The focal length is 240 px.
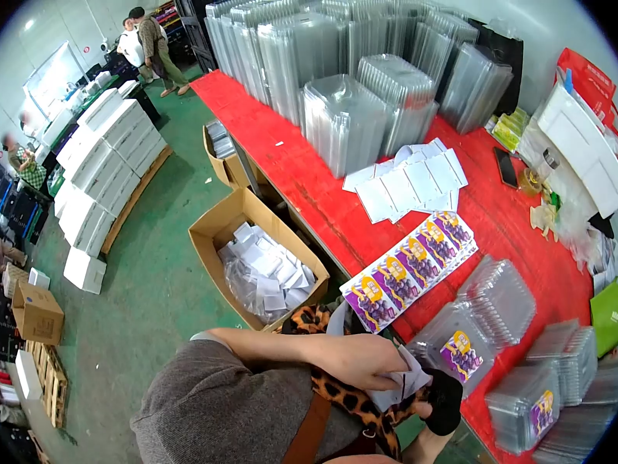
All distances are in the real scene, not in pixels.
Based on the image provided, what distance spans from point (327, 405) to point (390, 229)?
41.0 centimetres

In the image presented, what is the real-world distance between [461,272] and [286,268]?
971mm

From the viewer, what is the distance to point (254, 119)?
724 mm

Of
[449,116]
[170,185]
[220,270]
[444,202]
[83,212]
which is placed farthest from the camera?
[170,185]

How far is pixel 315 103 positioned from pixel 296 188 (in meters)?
0.21

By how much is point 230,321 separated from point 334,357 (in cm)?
133.2

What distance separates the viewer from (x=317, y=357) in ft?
0.88

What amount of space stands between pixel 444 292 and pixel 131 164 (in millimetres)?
2356

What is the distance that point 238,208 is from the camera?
4.346 ft

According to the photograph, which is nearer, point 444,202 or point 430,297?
point 430,297

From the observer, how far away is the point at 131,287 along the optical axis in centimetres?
146.8

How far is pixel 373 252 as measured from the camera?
1.663ft

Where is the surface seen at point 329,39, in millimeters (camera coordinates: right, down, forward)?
(58, -509, 472)

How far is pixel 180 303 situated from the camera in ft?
4.62

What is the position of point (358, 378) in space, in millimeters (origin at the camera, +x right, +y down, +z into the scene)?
(63, 184, 253)

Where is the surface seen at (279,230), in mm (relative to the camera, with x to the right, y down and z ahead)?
(-147, -9, 1179)

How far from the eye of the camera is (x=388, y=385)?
263 millimetres

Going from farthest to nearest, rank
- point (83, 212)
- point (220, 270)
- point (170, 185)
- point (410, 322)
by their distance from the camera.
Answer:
point (170, 185) > point (83, 212) > point (220, 270) > point (410, 322)

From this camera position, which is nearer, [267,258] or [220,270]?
[220,270]

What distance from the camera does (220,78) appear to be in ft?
2.83

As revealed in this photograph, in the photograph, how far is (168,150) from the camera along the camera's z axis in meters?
2.03

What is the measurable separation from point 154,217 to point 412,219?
1.99 m

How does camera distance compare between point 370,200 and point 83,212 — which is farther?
point 83,212
